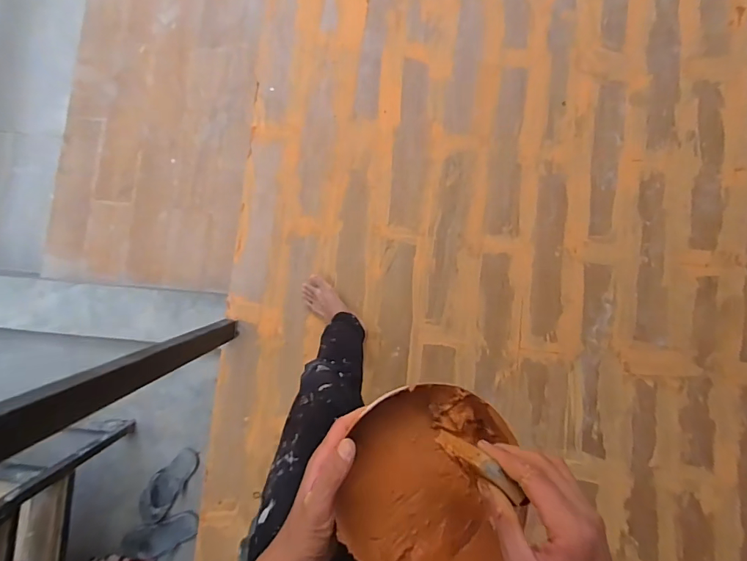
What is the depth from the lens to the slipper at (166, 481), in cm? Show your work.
Edge pixels: (193, 448), (142, 521)
True size parallel to the image plane ≈ 28.9 cm
Size in pixels = √((193 − 142)² + (521 − 448)²) = 89 px
Focal length ≈ 410 px
Distance = focal length × true size / size in pixels = 410 × 28.9 / 89 = 133.1 cm
